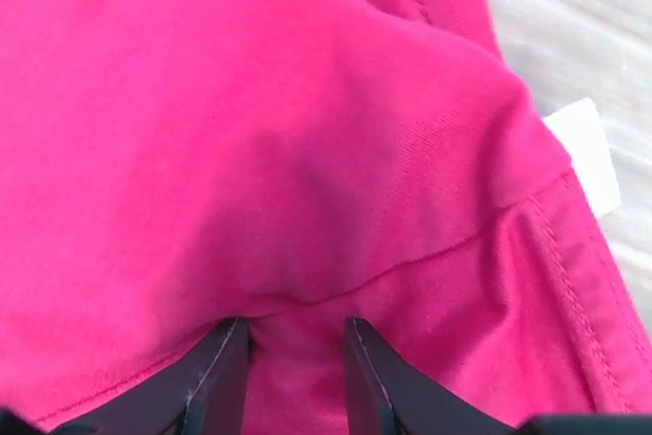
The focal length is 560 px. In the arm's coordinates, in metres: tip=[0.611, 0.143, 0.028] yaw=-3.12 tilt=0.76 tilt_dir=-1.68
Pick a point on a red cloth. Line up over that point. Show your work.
Red cloth: at (130, 133)
Where the gripper would land: (291, 326)
Offset right in the picture ≈ -0.039 m
Offset up in the picture ≈ 0.049 m
Picture right, in the arm's axes = (cos(yaw), sin(yaw)) = (cos(-3.12), sin(-3.12)) = (-1.000, -0.022)
Picture up, in the arm's axes = (-sin(yaw), cos(yaw)) = (0.022, -1.000)
Move = offset right * picture right + offset up * picture up = -0.039 * (-1.000, -0.022) + 0.049 * (0.022, -1.000) = (0.040, -0.048) m
New position = tip + move = (0.611, 0.143) + (0.040, -0.048) = (0.651, 0.095) m
Distance to move = sqrt(0.040^2 + (-0.048)^2) = 0.062 m
Lined up before moving (within 0.02 m)? 0.062 >= 0.02, so no
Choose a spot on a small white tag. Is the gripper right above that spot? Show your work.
Small white tag: at (575, 123)
Where the gripper would land: (291, 326)
Offset right in the picture ≈ 0.078 m
Offset up in the picture ≈ 0.054 m
Picture right, in the arm's axes = (cos(yaw), sin(yaw)) = (cos(-3.12), sin(-3.12)) = (-1.000, -0.022)
Picture up, in the arm's axes = (-sin(yaw), cos(yaw)) = (0.022, -1.000)
Move = offset right * picture right + offset up * picture up = 0.078 * (-1.000, -0.022) + 0.054 * (0.022, -1.000) = (-0.077, -0.056) m
New position = tip + move = (0.611, 0.143) + (-0.077, -0.056) = (0.534, 0.087) m
Distance to move = sqrt((-0.077)^2 + (-0.056)^2) = 0.095 m
Lined up (within 0.02 m)? 0.095 >= 0.02, so no
